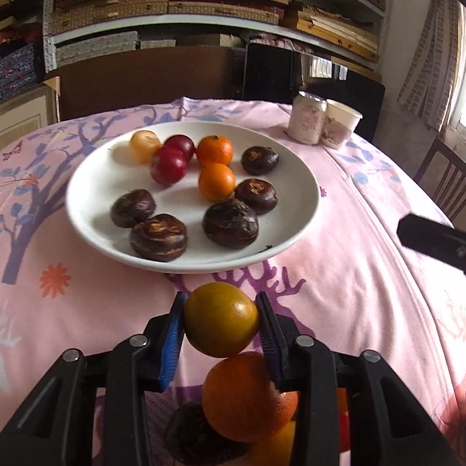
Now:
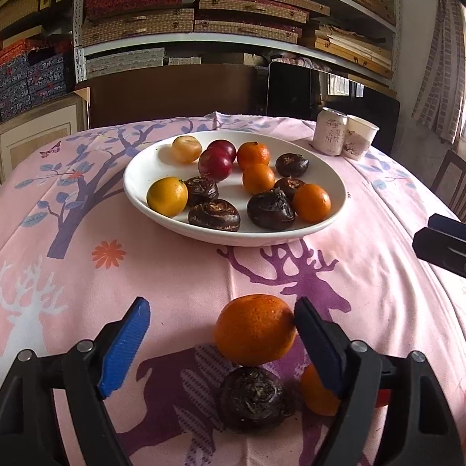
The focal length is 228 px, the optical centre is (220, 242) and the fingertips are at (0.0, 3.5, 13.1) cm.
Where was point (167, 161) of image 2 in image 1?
[122, 161]
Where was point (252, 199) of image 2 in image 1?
[208, 209]
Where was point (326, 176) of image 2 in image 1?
[298, 173]
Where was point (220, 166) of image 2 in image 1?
[173, 167]
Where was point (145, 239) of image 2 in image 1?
[89, 263]
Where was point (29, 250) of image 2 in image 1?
out of view
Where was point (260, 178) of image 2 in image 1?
[217, 183]
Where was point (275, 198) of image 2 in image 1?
[233, 211]
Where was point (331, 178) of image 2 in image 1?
[304, 176]
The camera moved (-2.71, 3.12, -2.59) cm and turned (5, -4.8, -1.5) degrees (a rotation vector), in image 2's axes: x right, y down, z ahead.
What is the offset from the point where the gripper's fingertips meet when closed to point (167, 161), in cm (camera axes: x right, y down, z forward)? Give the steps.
Same point in image 1: (122, 161)
Lens distortion: too large to triangulate
Estimated depth ≈ 29.8 cm
Right of the camera ≈ -7.3 cm
Down from the camera ≈ -11.3 cm
From the fingertips = (right, down, depth) − fingertips = (-7.3, -11.3, 29.8) − (0.0, 3.5, 13.1) = (-7.3, -14.8, 16.7) cm
Is that point where the fingertips would close? no
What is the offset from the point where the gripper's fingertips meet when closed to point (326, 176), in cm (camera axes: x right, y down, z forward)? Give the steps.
Same point in image 1: (298, 173)
Lens distortion: too large to triangulate
Estimated depth ≈ 26.4 cm
Right of the camera ≈ 13.8 cm
Down from the camera ≈ -8.6 cm
From the fingertips = (right, down, depth) − fingertips = (13.8, -8.6, 26.4) − (0.0, 3.5, 13.1) = (13.8, -12.1, 13.3) cm
Is that point where the fingertips would close? no
